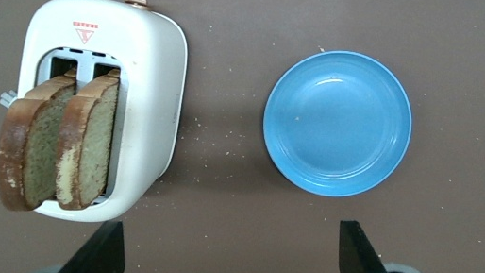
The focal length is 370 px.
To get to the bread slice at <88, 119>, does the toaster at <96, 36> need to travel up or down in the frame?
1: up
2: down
2
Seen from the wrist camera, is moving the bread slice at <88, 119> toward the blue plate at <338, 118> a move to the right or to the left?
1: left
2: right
2
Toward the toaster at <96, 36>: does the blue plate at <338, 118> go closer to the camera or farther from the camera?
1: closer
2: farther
1
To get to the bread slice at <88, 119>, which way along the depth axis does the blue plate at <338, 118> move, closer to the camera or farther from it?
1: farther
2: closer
2
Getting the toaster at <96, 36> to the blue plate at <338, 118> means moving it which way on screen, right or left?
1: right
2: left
1
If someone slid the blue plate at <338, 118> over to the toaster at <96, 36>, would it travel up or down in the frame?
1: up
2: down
1
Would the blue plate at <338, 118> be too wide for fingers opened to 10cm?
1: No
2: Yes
2
